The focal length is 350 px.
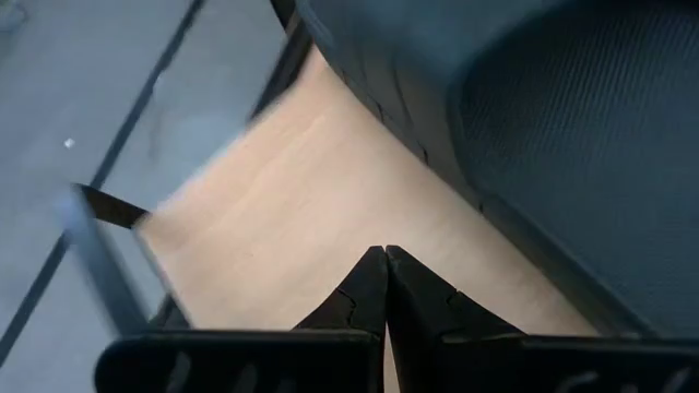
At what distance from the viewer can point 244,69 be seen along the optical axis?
150.9cm

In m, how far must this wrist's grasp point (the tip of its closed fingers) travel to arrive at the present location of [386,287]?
0.032

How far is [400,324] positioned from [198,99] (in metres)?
1.637

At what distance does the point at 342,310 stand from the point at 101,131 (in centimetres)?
189.1

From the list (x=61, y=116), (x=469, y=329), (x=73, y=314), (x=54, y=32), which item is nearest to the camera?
(x=469, y=329)

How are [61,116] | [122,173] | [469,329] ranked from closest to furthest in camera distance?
[469,329] → [122,173] → [61,116]

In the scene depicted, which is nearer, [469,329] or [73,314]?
[469,329]

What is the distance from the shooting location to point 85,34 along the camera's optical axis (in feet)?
5.959

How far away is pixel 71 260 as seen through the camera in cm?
134.4

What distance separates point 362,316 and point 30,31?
8.969 feet

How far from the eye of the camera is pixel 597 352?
0.034 metres

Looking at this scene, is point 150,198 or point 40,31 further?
point 40,31

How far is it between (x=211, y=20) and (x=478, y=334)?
195.4 centimetres

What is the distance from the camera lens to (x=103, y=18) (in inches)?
72.24

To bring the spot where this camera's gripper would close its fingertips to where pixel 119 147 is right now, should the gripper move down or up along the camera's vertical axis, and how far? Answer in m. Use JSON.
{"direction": "up", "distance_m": 0.241}

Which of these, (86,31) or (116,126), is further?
(86,31)

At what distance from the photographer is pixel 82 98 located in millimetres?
1654

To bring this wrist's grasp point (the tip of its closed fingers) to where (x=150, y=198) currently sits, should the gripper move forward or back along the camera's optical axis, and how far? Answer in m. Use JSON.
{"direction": "forward", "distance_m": 1.263}

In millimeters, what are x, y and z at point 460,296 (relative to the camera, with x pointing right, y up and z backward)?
(22, -20, -71)

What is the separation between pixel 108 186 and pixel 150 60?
2.098 feet

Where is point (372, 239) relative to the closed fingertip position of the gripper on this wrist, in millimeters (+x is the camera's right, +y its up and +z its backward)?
(-2, 4, -26)

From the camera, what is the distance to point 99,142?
153.3 cm

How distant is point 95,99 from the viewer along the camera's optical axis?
163.2 cm

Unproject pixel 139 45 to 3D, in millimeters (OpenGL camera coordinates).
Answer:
(-1042, 755, -1708)

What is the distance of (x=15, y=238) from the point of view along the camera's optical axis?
1438 millimetres

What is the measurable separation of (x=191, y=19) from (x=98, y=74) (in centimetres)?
52.3

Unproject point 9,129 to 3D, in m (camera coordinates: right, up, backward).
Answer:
(-1.647, 0.338, -1.680)
